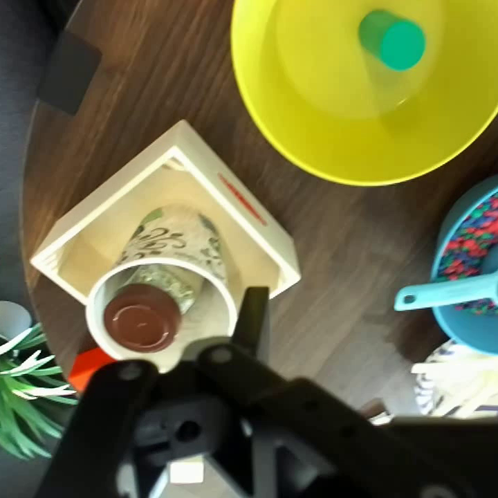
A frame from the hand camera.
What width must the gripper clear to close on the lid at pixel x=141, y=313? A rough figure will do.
approx. 4 cm
